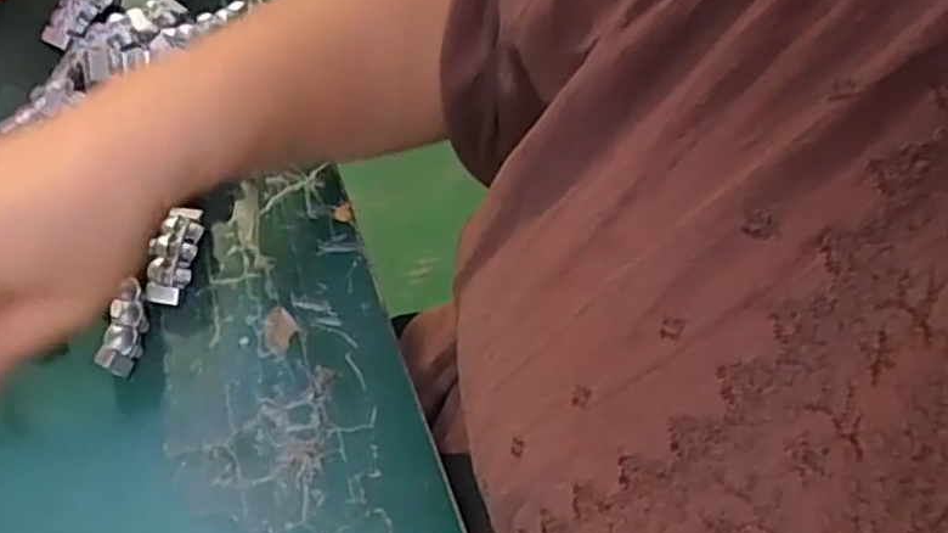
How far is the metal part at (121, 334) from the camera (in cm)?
32.6
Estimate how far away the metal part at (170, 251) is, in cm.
34.5
